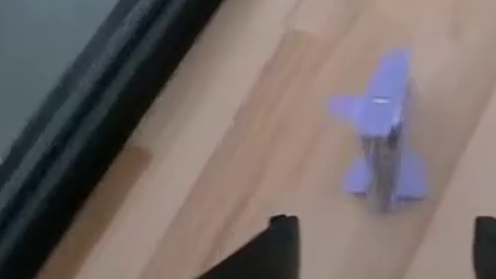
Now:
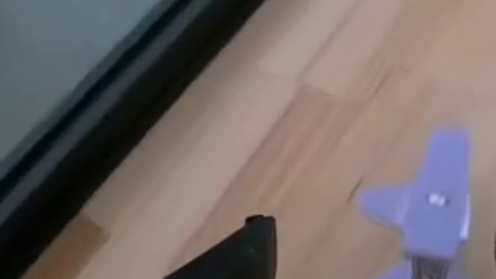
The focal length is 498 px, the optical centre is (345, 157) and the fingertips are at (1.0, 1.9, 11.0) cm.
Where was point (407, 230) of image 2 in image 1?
[361, 124]
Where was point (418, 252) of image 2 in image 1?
[368, 137]
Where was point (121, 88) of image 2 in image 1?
[142, 53]
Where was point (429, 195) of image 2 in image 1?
[376, 98]
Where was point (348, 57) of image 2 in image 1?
[322, 3]
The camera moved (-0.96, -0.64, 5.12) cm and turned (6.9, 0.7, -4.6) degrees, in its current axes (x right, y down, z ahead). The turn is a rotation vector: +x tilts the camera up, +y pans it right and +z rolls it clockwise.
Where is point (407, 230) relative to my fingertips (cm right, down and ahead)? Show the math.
Same point in image 1: (361, 124)
Lens distortion: small
With the camera's turn undone = (361, 124) rotated by (-6.9, -0.7, 4.6) degrees = (355, 185)
Parallax in x = 355 - 407 = -52 px
Pixels from centre = 355 - 345 = 10 px
Depth = (focal length × move right - pixels from centre × move ahead) / parallax = (498 × (-0.96) - 10 × 5.12) / (-52) = (-478.08 - 51.2) / (-52) = -529.28 / (-52) = 10.2 cm
Right of the camera = (x - centre x) × depth / focal length = (407 - 345) × 10.2 / 498 = 1.3 cm
Down from the camera = (y - centre y) × depth / focal length = (230 - 157) × 10.2 / 498 = 1.5 cm
From the fingertips = (right, down, depth) - fingertips = (1.3, 1.5, 10.2) - (1.0, 1.9, 11.0) = (0.3, -0.4, -0.8) cm
Would closing now pinch that exact spot? yes
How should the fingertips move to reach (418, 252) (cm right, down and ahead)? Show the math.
Same point in image 1: (368, 137)
Lens distortion: small
With the camera's turn undone = (368, 137) rotated by (-6.9, -0.7, 4.6) degrees = (361, 199)
Parallax in x = 361 - 418 = -57 px
Pixels from centre = 361 - 345 = 16 px
Depth = (focal length × move right - pixels from centre × move ahead) / parallax = (498 × (-0.96) - 16 × 5.12) / (-57) = (-478.08 - 81.92) / (-57) = -560 / (-57) = 9.8 cm
Right of the camera = (x - centre x) × depth / focal length = (418 - 345) × 9.8 / 498 = 1.4 cm
Down from the camera = (y - centre y) × depth / focal length = (252 - 157) × 9.8 / 498 = 1.9 cm
From the fingertips = (right, down, depth) - fingertips = (1.4, 1.9, 9.8) - (1.0, 1.9, 11.0) = (0.4, 0.0, -1.2) cm
Would closing now pinch that exact spot? yes
